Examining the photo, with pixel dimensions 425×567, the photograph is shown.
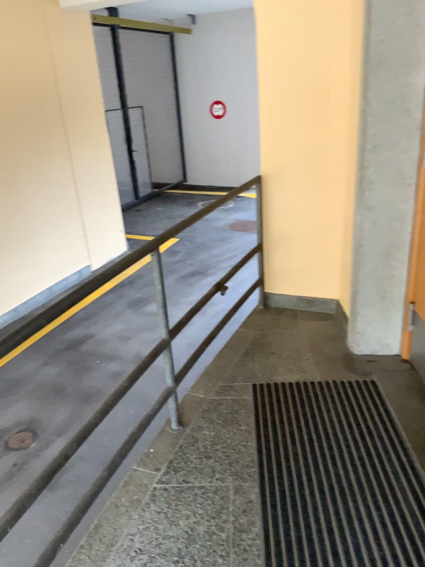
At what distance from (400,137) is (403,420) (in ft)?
4.28

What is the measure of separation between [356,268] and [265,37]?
1435 mm

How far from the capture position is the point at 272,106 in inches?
113

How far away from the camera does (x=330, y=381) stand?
2.48 meters

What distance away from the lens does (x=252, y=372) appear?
262 centimetres

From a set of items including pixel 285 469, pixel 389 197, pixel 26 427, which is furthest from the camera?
pixel 26 427

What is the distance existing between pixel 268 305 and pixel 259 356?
66cm

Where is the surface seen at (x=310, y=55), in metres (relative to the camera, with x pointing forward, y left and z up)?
(2.69, -0.56, 1.27)

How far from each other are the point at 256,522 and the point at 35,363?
340 cm

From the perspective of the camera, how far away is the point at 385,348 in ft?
8.66

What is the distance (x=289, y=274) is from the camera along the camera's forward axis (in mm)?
3268

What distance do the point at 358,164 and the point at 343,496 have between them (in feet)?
5.10

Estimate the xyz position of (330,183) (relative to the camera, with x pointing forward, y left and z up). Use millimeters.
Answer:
(2916, -734, 579)

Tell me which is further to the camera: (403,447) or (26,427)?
(26,427)

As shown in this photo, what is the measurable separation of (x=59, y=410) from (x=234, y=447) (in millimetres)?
2233

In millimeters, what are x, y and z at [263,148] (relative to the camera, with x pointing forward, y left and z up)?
(2984, -329, 818)

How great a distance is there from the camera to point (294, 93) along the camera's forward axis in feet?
9.16

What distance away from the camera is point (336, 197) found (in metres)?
2.93

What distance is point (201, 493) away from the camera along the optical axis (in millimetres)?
1846

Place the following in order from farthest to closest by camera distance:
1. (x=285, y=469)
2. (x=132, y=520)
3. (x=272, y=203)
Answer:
(x=272, y=203) > (x=285, y=469) > (x=132, y=520)

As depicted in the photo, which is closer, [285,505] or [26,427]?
[285,505]

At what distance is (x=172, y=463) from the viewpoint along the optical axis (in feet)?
6.64

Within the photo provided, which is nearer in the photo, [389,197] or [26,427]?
[389,197]
